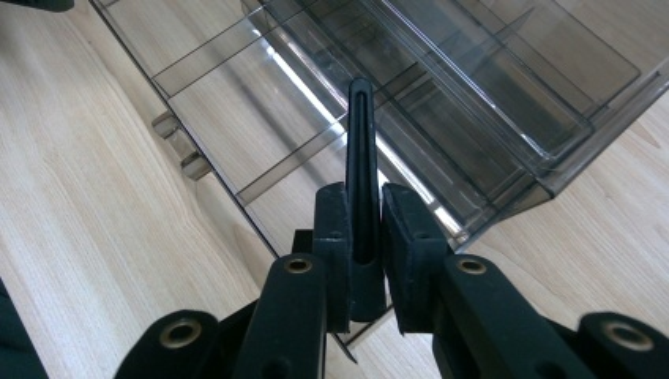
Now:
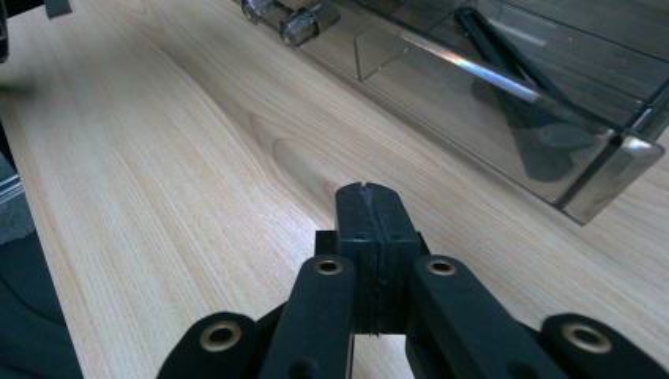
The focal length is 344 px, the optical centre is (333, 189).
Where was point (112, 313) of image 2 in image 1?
[63, 324]
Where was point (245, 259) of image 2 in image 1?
[167, 287]
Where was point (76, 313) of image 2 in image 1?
[32, 322]
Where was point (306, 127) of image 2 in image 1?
[225, 165]
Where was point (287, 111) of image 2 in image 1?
[210, 145]
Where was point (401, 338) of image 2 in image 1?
hidden
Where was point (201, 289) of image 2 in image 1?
[132, 309]
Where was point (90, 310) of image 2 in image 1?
[44, 320]
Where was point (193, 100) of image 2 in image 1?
[123, 118]
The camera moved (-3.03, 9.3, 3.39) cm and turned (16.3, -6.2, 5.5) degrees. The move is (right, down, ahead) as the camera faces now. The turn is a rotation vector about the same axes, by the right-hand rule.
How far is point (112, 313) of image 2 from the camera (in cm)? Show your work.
Match in image 1: (63, 324)
Lens distortion: small
With the camera's turn undone = (63, 324) rotated by (-16.3, 6.2, -5.5) degrees = (98, 465)
Disparity in y = 465 - 313 = 152 px
Pixels from centre = 465 - 189 = 276 px
Depth = (focal length · move down - pixels from centre · move ahead) / disparity = (344 · 9.3 - 276 · 3.39) / 152 = (3199.2 - 935.64) / 152 = 2263.56 / 152 = 14.9 cm
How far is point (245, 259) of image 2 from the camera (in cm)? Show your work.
Match in image 1: (167, 287)
Lens distortion: small
With the camera's turn undone = (167, 287) rotated by (-16.3, 6.2, -5.5) degrees = (207, 414)
Disparity in y = 414 - 259 = 155 px
Pixels from centre = 414 - 189 = 225 px
Depth = (focal length · move down - pixels from centre · move ahead) / disparity = (344 · 9.3 - 225 · 3.39) / 155 = (3199.2 - 762.75) / 155 = 2436.45 / 155 = 15.7 cm
